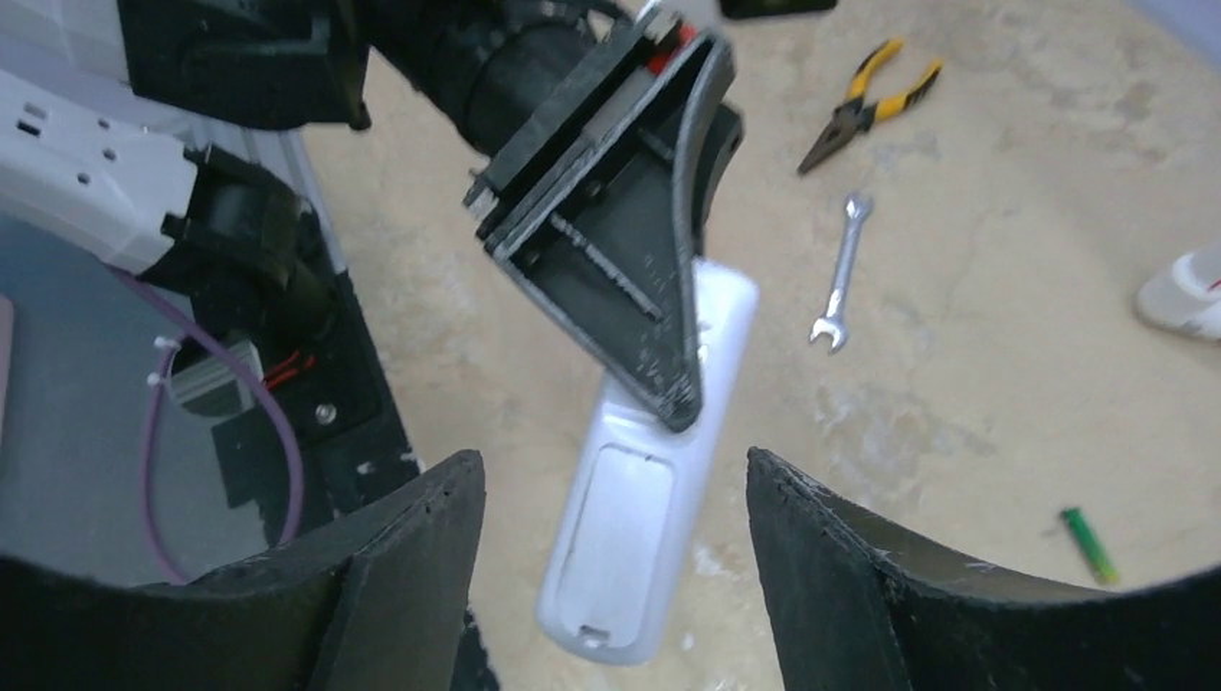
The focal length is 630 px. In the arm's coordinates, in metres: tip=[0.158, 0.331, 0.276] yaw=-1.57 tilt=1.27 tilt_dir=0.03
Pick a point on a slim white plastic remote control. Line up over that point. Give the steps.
Slim white plastic remote control: at (616, 565)
Where the gripper would land: (634, 517)
Error right in the image ≈ -0.006 m
Error up in the image ≈ -0.014 m
Image right, in the arm's axes = (cos(yaw), sin(yaw)) = (cos(-1.57), sin(-1.57)) = (0.001, -1.000)
Image up, in the arm's axes = (-sin(yaw), cos(yaw)) = (1.000, 0.001)
Move = error right × image right + error up × image up = -0.006 × (0.001, -1.000) + (-0.014) × (1.000, 0.001) = (-0.014, 0.006) m
New position = tip + move = (0.158, 0.331) + (-0.014, 0.006) = (0.144, 0.337) m
Length of the move = √((-0.014)² + 0.006²) = 0.015 m
Lined up before moving (within 0.02 m)? 0.015 < 0.02, so yes
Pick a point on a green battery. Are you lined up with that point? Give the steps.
Green battery: at (1087, 540)
Where the gripper would land: (634, 517)
Error right in the image ≈ 0.253 m
Error up in the image ≈ 0.018 m, after correcting for the viewing angle (in raw pixels, the point is below the landing spot)
Image right, in the arm's axes = (cos(yaw), sin(yaw)) = (cos(-1.57), sin(-1.57)) = (0.001, -1.000)
Image up, in the arm's axes = (-sin(yaw), cos(yaw)) = (1.000, 0.001)
Move = error right × image right + error up × image up = 0.253 × (0.001, -1.000) + 0.018 × (1.000, 0.001) = (0.018, -0.253) m
New position = tip + move = (0.158, 0.331) + (0.018, -0.253) = (0.176, 0.078) m
Length of the move = √(0.018² + (-0.253)²) = 0.254 m
Lined up (within 0.02 m)? 0.254 ≥ 0.02, so no
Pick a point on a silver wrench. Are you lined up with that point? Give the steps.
Silver wrench: at (858, 205)
Where the gripper would land: (634, 517)
Error right in the image ≈ 0.160 m
Error up in the image ≈ 0.268 m
Image right, in the arm's axes = (cos(yaw), sin(yaw)) = (cos(-1.57), sin(-1.57)) = (0.001, -1.000)
Image up, in the arm's axes = (-sin(yaw), cos(yaw)) = (1.000, 0.001)
Move = error right × image right + error up × image up = 0.160 × (0.001, -1.000) + 0.268 × (1.000, 0.001) = (0.268, -0.160) m
New position = tip + move = (0.158, 0.331) + (0.268, -0.160) = (0.426, 0.171) m
Length of the move = √(0.268² + (-0.160)²) = 0.312 m
Lined up (within 0.02 m)? 0.312 ≥ 0.02, so no
